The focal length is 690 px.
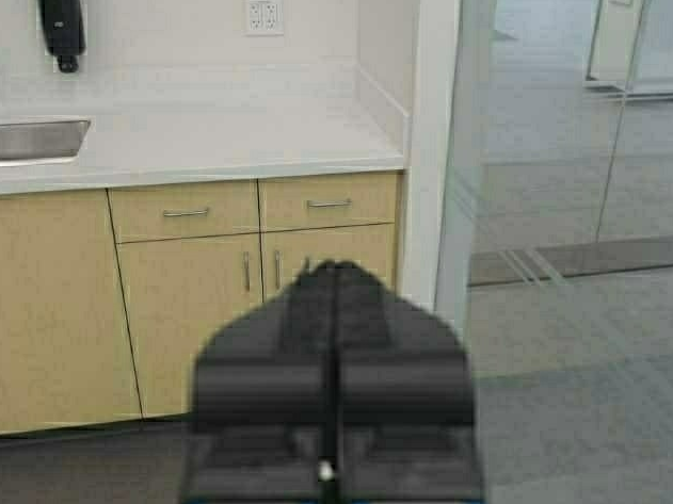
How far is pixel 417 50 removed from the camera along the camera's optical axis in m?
1.452

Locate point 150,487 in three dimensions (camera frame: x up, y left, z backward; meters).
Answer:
(-0.579, 0.454, -1.709)

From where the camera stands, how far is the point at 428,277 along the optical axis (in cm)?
170.1

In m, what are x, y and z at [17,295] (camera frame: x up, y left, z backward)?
(-0.100, 0.730, -1.599)

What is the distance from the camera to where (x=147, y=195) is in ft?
5.017

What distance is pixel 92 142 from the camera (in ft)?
5.465

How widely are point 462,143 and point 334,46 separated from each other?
650 mm

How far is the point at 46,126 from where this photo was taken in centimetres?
182.4

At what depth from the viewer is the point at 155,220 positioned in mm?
1558

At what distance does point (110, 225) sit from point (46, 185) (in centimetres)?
15.9

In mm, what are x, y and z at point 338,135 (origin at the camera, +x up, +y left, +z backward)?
(290, -5, -1703)

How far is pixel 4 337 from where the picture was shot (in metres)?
1.644

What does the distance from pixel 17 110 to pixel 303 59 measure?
31.48 inches

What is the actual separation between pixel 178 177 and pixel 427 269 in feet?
2.069

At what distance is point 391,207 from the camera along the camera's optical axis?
1648 mm

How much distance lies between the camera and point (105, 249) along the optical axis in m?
1.570

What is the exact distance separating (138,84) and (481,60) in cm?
99.7

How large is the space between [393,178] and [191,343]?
0.645m
